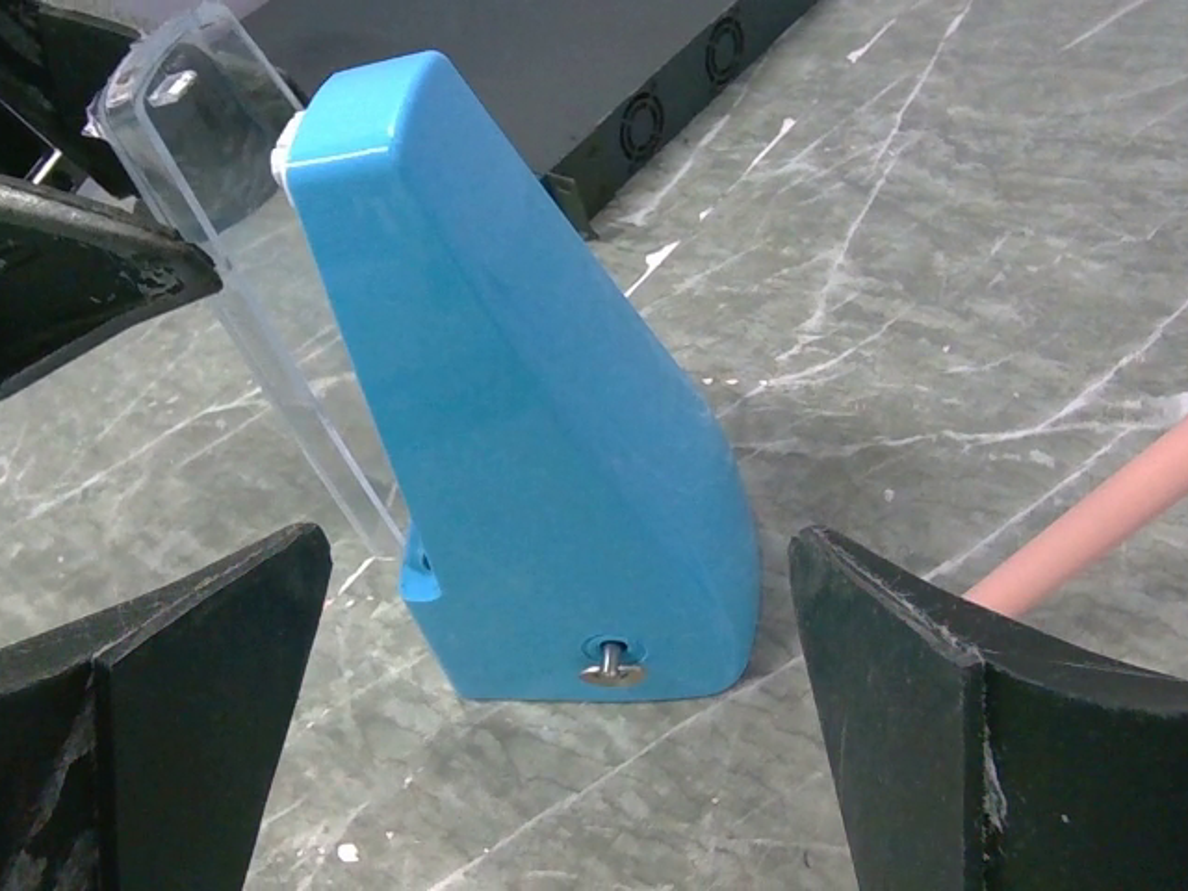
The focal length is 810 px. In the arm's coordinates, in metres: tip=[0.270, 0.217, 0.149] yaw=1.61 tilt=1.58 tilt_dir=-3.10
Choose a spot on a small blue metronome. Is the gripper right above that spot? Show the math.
Small blue metronome: at (529, 390)
Spot straight below the gripper: (691, 782)
Gap right in the picture ≈ -0.007 m
Gap up in the picture ≈ 0.041 m
Picture right, in the arm's axes = (cos(yaw), sin(yaw)) = (cos(1.61), sin(1.61)) = (-0.039, 0.999)
Picture up, in the arm's axes = (-sin(yaw), cos(yaw)) = (-0.999, -0.039)
Move = gap right × picture right + gap up × picture up = -0.007 × (-0.039, 0.999) + 0.041 × (-0.999, -0.039) = (-0.041, -0.009) m
Goal = tip + move = (0.270, 0.217) + (-0.041, -0.009) = (0.229, 0.208) m
Length of the move = √((-0.041)² + (-0.009)²) = 0.042 m
Lined up (within 0.02 m)? 0.042 ≥ 0.02, so no
